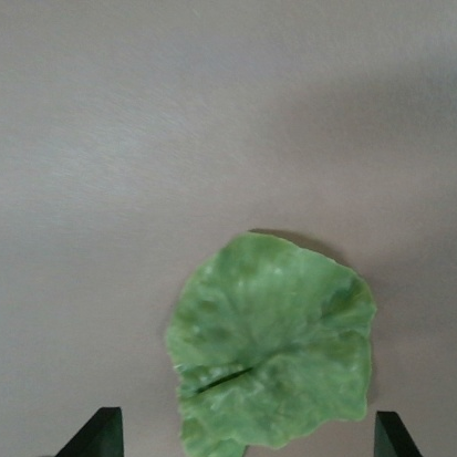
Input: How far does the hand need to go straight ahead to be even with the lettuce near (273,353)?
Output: roughly 4.6 cm
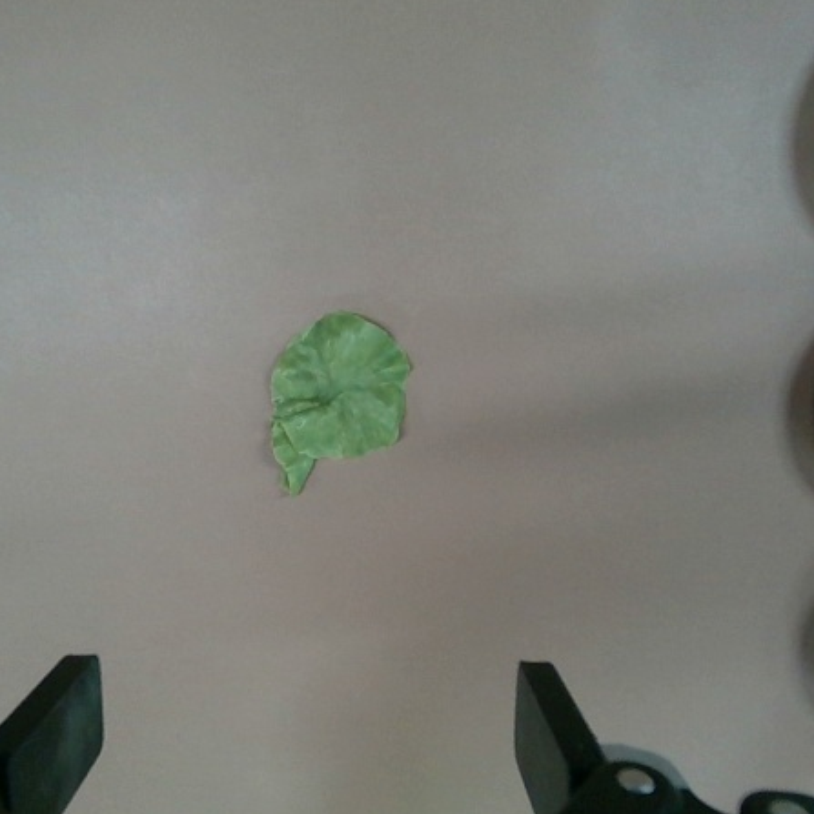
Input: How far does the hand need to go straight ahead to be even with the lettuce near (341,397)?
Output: roughly 37.7 cm
